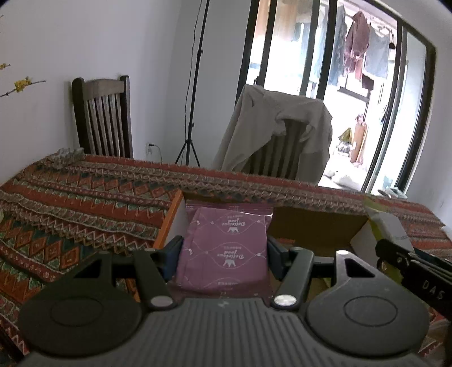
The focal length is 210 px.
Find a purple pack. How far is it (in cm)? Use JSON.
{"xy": [223, 254], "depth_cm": 12.3}
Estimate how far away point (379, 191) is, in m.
2.075
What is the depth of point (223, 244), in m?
0.128
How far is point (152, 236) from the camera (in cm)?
29.9
